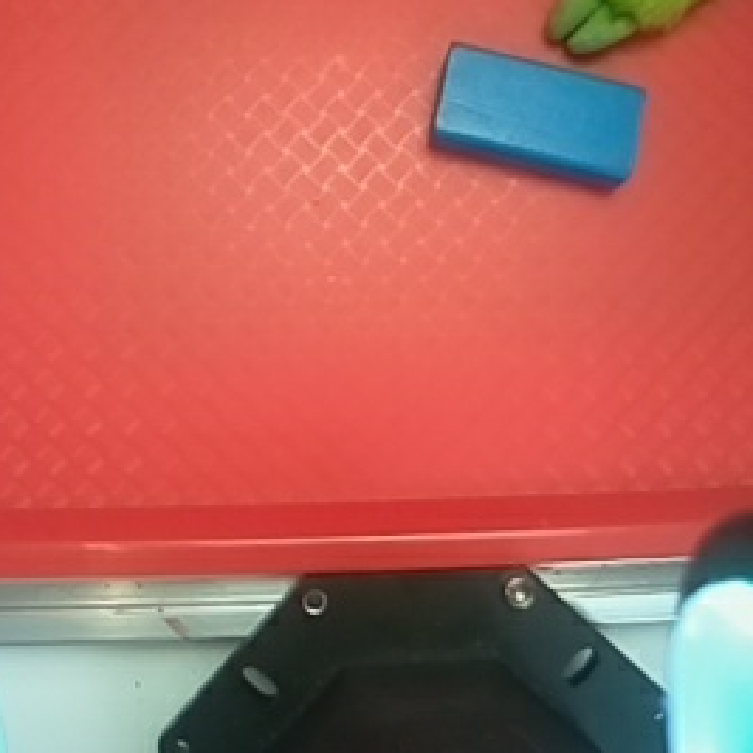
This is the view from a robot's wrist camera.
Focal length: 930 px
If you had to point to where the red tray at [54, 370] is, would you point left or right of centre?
Left.
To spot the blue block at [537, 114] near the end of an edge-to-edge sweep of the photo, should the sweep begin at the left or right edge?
Left.
